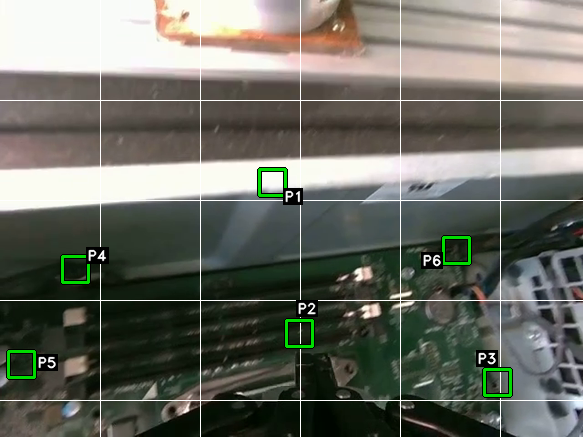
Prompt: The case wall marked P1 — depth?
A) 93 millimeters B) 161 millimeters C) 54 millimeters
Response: C

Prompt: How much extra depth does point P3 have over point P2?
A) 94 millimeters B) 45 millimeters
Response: B

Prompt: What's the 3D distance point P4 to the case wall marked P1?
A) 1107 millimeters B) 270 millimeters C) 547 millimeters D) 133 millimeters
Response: D

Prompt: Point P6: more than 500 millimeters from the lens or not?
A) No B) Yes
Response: A

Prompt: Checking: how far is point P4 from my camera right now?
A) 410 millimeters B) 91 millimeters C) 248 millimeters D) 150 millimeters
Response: D

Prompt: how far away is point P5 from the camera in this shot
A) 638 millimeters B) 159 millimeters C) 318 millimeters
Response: B

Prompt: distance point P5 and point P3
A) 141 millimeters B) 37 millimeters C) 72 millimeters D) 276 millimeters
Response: D

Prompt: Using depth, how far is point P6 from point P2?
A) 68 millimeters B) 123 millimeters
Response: B

